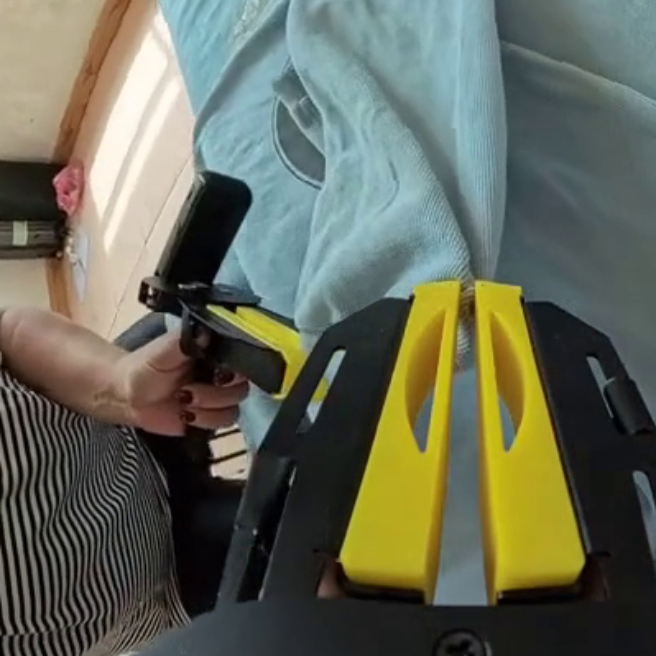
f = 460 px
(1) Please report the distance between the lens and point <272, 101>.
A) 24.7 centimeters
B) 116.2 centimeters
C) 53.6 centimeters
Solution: C) 53.6 centimeters
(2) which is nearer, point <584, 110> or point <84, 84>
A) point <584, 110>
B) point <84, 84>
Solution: A) point <584, 110>
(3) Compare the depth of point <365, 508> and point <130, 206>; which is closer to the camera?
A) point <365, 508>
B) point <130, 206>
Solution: A) point <365, 508>
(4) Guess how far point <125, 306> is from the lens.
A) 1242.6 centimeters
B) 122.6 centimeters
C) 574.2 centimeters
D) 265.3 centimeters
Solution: D) 265.3 centimeters
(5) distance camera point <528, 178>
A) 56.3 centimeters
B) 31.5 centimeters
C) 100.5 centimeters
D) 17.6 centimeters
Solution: B) 31.5 centimeters
